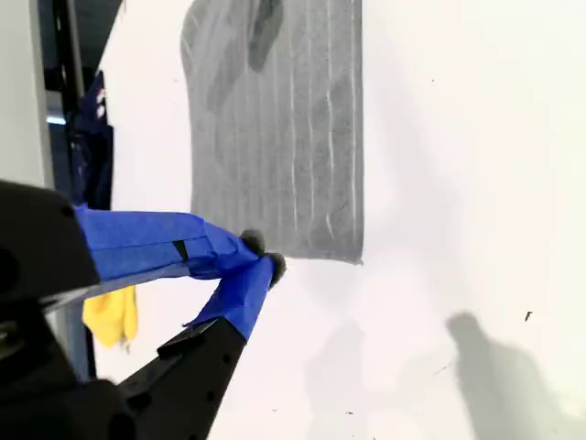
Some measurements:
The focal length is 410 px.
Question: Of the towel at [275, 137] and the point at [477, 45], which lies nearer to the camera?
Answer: point at [477, 45]

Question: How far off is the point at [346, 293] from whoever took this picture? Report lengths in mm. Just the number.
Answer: 293

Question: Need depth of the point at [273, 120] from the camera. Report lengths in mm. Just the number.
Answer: 337

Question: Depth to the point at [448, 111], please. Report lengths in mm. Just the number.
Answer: 235

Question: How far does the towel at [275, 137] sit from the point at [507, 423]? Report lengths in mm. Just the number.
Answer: 246

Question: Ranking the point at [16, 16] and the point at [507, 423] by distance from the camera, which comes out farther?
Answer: point at [16, 16]

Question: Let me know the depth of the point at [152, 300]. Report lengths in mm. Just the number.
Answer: 521

